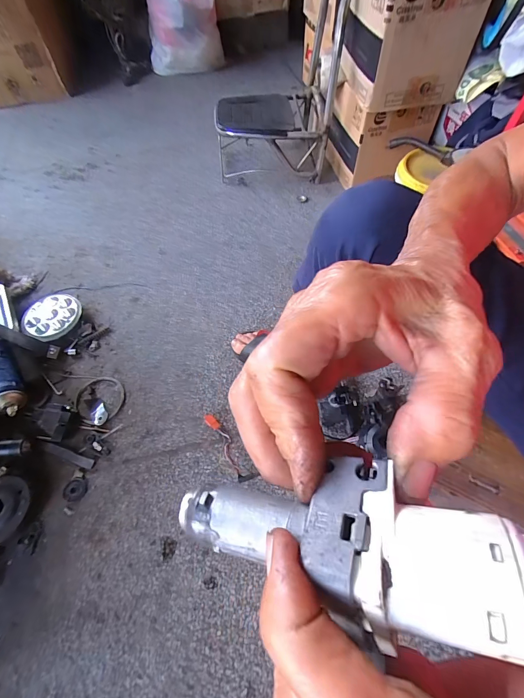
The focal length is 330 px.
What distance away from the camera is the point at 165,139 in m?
1.16

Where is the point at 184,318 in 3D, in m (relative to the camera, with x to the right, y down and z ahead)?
(-0.189, -0.076, 0.788)

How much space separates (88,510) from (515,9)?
1.19 metres

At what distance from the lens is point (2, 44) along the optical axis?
3.590ft

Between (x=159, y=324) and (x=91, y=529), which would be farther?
(x=159, y=324)

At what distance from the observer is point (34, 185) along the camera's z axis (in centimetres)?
104.1

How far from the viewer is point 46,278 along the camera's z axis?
2.767 ft

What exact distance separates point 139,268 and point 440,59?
2.731 ft

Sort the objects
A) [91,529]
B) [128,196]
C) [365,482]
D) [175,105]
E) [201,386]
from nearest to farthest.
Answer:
[365,482]
[91,529]
[201,386]
[128,196]
[175,105]

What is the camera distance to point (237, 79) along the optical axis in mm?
1253

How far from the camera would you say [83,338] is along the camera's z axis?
747mm

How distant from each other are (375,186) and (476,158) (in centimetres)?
7.8

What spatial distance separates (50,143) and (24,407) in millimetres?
1031

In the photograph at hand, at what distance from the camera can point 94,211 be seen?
97.5 centimetres

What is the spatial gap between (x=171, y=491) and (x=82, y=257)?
0.68 metres

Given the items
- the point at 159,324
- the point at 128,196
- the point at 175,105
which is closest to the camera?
the point at 159,324

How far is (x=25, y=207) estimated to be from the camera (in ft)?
3.26

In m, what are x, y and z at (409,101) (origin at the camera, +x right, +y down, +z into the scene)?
(0.340, -0.574, 0.744)

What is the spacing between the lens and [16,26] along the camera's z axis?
41.75 inches

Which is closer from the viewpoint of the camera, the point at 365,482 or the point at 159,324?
the point at 365,482

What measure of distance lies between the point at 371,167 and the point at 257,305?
0.52 meters

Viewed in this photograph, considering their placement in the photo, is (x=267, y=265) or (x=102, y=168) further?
(x=102, y=168)

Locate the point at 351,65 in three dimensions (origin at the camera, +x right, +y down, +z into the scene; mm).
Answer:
(219, -700, 783)
